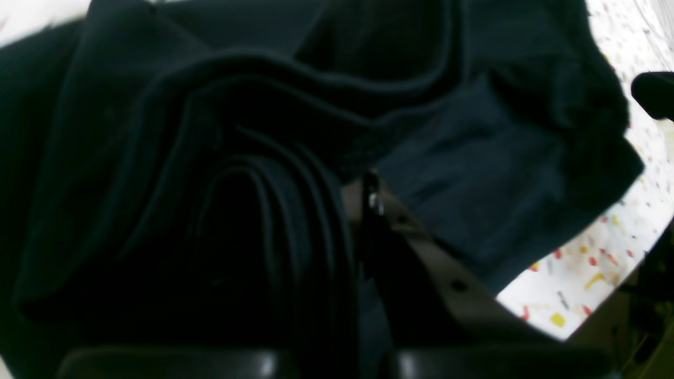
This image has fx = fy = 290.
What's the camera depth reading for the point at (x=423, y=238)? Round it. Use a full sentence.
The point at (x=423, y=238) appears at a camera distance of 8 centimeters.
How far would I have to move to get from the point at (x=31, y=21) to the point at (x=517, y=279) in a straight line? Round it. Use a full sentence.
Measured point to point, the point at (x=31, y=21) and the point at (x=517, y=279) are 33 centimeters apart.
The point at (x=444, y=274) is how far from the camera? Round it. Use a full sentence.
Relative to the camera, the point at (x=444, y=274) sits at a depth of 7 centimeters.
